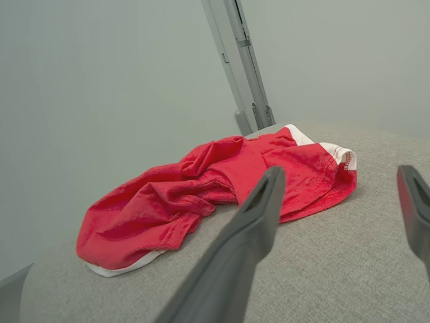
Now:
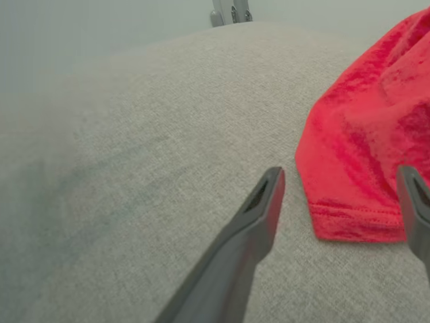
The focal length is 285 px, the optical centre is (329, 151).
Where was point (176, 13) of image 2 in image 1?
[205, 118]
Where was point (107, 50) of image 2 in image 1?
[146, 162]
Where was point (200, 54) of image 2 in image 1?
hidden
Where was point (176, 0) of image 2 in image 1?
[204, 108]
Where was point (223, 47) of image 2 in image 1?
hidden
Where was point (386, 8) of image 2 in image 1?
[395, 87]
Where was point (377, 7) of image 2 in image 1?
[387, 88]
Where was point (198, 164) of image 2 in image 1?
[277, 297]
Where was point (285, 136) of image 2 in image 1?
[350, 253]
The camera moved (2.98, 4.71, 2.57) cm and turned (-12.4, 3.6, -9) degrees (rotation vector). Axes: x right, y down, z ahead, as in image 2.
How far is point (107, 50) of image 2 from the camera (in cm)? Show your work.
In image 1: (146, 162)
Lens distortion: too large to triangulate
Depth ~ 85.2 cm
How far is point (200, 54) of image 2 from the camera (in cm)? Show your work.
In image 1: hidden, so can't triangulate
Depth ~ 39.6 cm
